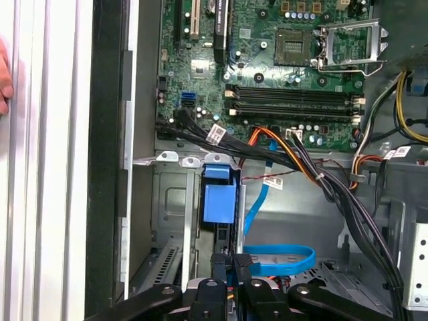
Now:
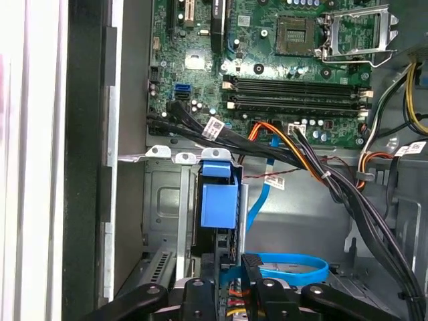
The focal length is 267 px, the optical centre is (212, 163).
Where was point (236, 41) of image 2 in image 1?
[237, 53]
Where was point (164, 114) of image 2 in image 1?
[171, 120]
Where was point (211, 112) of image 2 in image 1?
[215, 118]
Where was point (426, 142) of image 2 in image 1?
[410, 147]
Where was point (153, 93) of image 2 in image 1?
[161, 101]
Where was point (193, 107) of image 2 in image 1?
[198, 113]
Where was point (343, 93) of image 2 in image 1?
[338, 100]
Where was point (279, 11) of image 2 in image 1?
[277, 24]
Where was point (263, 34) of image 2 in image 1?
[262, 46]
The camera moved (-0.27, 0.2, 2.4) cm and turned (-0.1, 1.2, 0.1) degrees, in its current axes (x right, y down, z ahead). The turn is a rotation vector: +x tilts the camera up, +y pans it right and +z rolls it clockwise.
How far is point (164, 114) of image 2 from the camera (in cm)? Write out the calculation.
In image 1: (171, 120)
Lens distortion: small
Without the rotation = (171, 120) rotated by (0.1, -1.2, -0.1) degrees = (165, 119)
Parallax in y = 119 − 114 = 5 px, too small to triangulate
Estimated depth ≈ 28.4 cm
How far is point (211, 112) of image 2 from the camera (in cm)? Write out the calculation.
In image 1: (215, 118)
Lens distortion: small
Without the rotation = (215, 118) rotated by (0.1, -1.2, -0.1) degrees = (209, 118)
Parallax in y = 118 − 112 = 6 px, too small to triangulate
Estimated depth ≈ 29.2 cm
